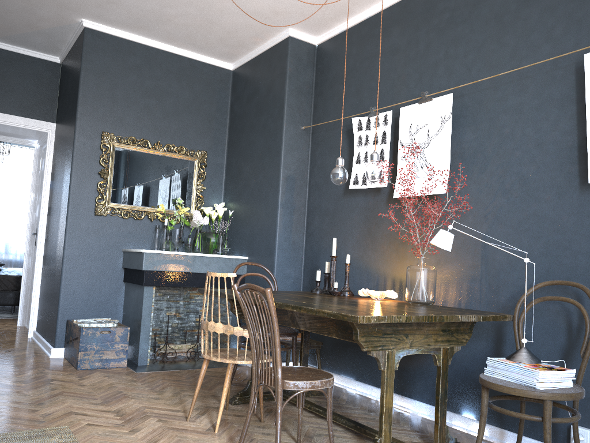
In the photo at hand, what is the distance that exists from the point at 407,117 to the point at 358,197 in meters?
0.77

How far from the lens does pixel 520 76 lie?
2.96 m

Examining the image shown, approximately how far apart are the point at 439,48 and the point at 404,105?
1.46 feet

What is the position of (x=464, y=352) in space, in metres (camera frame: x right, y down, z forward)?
(1.03, 0.74, 3.10)

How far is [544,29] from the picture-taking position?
2.86 metres

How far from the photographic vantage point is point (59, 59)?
5.53 meters

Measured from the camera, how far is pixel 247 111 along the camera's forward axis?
200 inches

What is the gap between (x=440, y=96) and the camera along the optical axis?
135 inches

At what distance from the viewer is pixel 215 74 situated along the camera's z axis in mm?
5347

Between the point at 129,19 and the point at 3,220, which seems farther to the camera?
the point at 3,220

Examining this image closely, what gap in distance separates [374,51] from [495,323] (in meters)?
2.30

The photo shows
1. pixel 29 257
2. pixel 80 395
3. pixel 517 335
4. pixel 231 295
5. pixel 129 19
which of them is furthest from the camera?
pixel 29 257

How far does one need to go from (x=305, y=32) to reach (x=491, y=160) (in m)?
2.29

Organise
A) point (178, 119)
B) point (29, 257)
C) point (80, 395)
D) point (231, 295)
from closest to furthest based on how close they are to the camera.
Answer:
point (231, 295), point (80, 395), point (178, 119), point (29, 257)

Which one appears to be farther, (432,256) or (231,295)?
(432,256)

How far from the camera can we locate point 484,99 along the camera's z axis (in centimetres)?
315

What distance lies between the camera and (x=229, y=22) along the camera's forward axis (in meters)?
4.47

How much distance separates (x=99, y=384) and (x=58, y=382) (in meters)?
0.29

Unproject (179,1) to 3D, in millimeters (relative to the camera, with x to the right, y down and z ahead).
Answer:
(-942, -1858, 4164)

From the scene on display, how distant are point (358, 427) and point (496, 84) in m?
2.16

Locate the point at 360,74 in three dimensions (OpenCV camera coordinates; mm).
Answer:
(532, -1265, 4158)

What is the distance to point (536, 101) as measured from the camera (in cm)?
286

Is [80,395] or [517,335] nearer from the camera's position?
[517,335]
